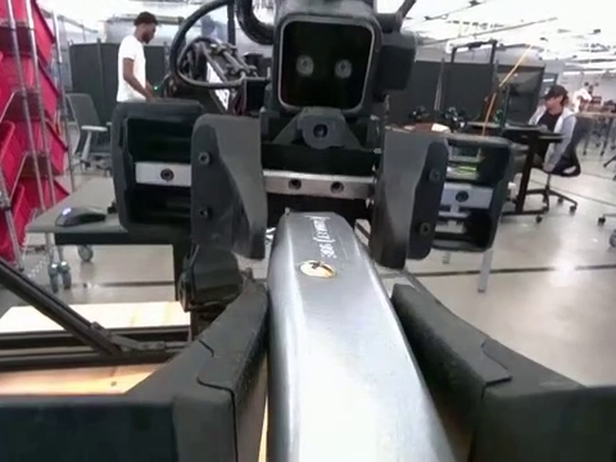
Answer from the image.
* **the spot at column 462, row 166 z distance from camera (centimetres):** 20.6
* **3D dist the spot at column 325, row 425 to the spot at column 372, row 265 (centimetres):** 5.0
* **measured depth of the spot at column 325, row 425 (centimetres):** 6.3
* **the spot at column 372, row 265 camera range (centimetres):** 10.6
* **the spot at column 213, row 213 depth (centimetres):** 18.3
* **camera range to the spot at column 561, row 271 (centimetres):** 325.4
